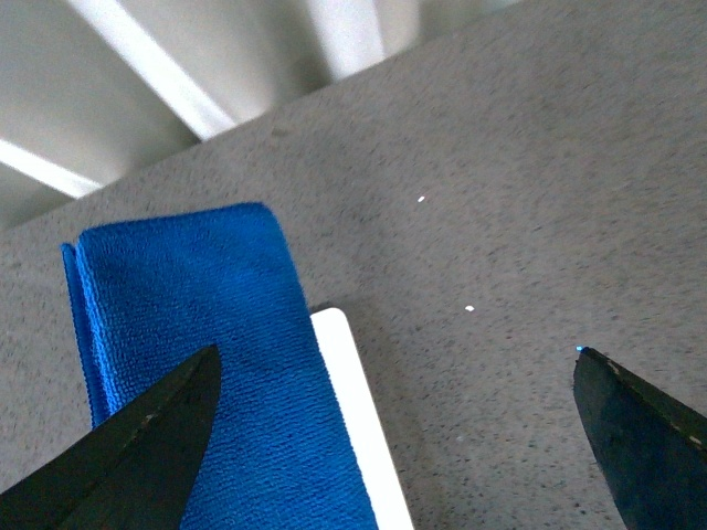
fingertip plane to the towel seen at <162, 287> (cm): 8.3
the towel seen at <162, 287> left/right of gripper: left
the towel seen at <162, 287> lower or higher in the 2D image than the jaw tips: higher
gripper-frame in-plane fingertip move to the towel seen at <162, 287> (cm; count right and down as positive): -9.0, 3.1
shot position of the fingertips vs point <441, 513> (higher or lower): higher
